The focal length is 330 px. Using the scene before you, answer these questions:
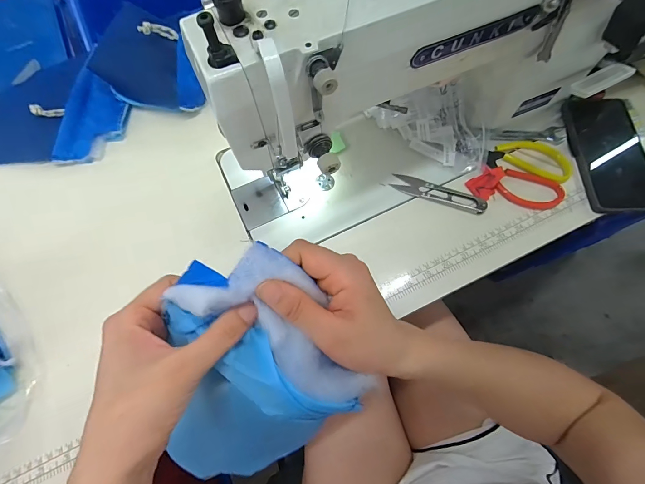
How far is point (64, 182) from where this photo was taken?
0.434m

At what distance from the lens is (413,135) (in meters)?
0.428

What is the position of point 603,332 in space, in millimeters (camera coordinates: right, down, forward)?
(798, 256, 936)

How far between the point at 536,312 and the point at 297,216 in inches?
36.08

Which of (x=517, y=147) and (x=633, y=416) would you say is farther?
(x=517, y=147)

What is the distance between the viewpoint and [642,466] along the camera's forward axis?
230 millimetres

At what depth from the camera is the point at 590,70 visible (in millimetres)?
391

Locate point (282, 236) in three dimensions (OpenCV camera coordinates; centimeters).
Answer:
(-4.9, -0.7, 39.8)

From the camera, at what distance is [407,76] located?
0.276 metres

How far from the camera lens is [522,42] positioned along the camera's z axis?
296mm

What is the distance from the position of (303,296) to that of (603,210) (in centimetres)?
38.5

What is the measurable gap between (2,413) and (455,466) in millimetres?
530

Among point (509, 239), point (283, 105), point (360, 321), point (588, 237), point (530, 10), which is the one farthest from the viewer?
point (588, 237)

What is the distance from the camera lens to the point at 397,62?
0.263 metres

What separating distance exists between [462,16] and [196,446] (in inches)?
16.81

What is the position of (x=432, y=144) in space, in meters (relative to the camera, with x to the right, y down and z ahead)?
(0.143, -0.127, 0.421)

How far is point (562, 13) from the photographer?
0.264 m

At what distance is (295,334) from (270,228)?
197 millimetres

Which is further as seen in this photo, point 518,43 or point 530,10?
point 518,43

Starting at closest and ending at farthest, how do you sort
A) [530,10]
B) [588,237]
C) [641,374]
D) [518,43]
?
[530,10] < [518,43] < [588,237] < [641,374]

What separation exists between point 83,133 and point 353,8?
1.398 feet

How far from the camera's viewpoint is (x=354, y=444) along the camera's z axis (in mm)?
453

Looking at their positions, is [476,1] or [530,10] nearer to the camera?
[476,1]
